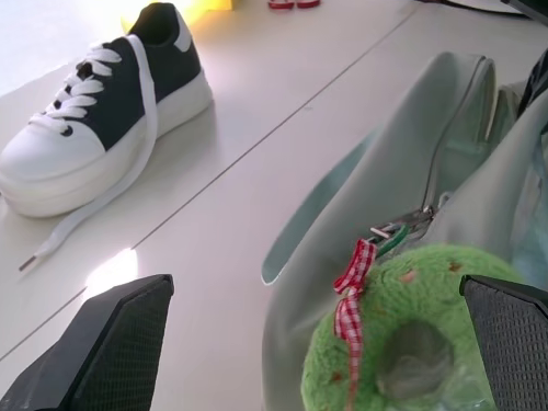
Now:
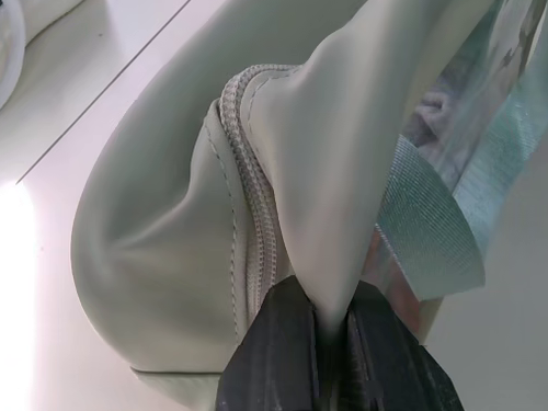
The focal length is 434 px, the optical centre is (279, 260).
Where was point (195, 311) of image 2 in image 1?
[286, 368]
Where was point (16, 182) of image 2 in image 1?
[131, 248]
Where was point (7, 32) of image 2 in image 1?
[142, 134]
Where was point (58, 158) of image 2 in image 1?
[164, 235]
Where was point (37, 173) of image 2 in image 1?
[147, 244]
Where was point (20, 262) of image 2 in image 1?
hidden
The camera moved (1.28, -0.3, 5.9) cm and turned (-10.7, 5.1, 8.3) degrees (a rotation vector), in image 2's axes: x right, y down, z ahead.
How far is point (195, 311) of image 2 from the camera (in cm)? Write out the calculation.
Same point in image 1: (286, 368)
Lens distortion: small
With the camera's turn undone = (286, 368) rotated by (10.7, -5.1, -8.3) degrees = (257, 286)
Parallax in x = 257 - 195 = 62 px
Pixels from centre = 257 - 279 = -22 px
Depth = (focal length * move right - pixels from centre * move ahead) / parallax = (434 * 1.28 - (-22) * 5.9) / 62 = (555.52 - (-129.8)) / 62 = 685.32 / 62 = 11.1 cm
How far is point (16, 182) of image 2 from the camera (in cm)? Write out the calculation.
Same point in image 1: (131, 248)
Lens distortion: small
With the camera's turn undone = (131, 248) rotated by (10.7, -5.1, -8.3) degrees = (77, 190)
Parallax in x = 77 - 16 = 61 px
Pixels from centre = 77 - 279 = -202 px
Depth = (focal length * move right - pixels from centre * move ahead) / parallax = (434 * 1.28 - (-202) * 5.9) / 61 = (555.52 - (-1191.8)) / 61 = 1747.32 / 61 = 28.6 cm
